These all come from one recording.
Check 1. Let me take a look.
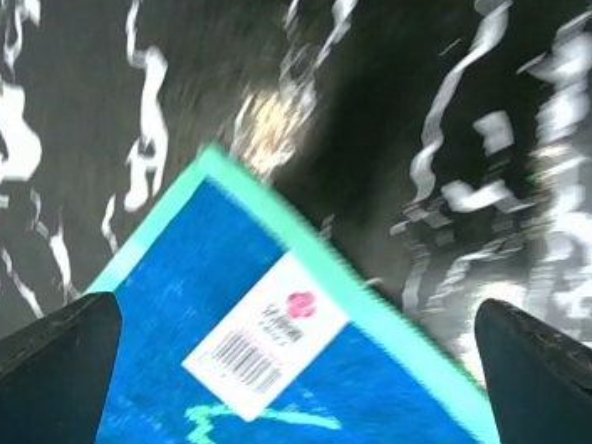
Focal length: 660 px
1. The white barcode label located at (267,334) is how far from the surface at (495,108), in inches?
Roughly 4.0 inches in a straight line.
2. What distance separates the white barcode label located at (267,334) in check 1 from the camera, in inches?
Around 8.4 inches.
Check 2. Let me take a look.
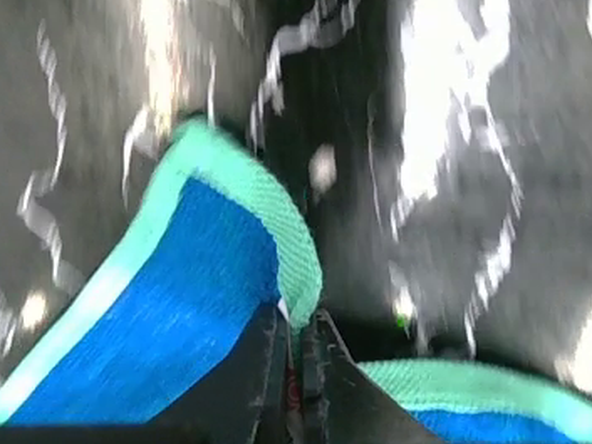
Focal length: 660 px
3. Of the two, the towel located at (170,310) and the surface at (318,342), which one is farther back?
Probably the towel located at (170,310).
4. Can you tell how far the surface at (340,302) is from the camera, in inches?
I'd estimate 6.5 inches.
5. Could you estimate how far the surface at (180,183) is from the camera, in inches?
Roughly 5.7 inches.
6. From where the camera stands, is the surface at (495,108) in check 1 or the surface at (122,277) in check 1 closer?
The surface at (495,108) in check 1 is closer to the camera.
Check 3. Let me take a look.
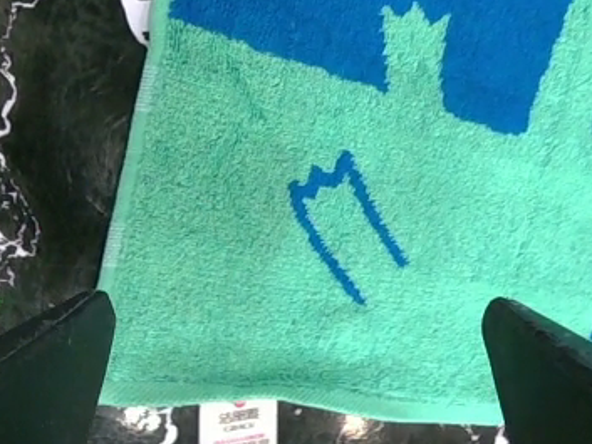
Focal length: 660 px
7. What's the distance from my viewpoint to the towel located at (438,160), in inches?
9.8 inches.
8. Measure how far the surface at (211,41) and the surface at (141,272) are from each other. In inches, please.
Estimated: 3.1 inches.
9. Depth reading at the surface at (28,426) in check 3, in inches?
Depth: 4.2 inches.
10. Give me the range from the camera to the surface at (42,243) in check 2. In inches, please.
6.2 inches.
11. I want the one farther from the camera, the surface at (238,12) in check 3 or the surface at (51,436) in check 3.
I think the surface at (238,12) in check 3.
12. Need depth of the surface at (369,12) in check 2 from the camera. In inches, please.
I'd say 4.9 inches.
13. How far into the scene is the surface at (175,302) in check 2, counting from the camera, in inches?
Estimated at 6.1 inches.
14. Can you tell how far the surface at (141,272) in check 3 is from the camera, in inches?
It's 8.7 inches away.
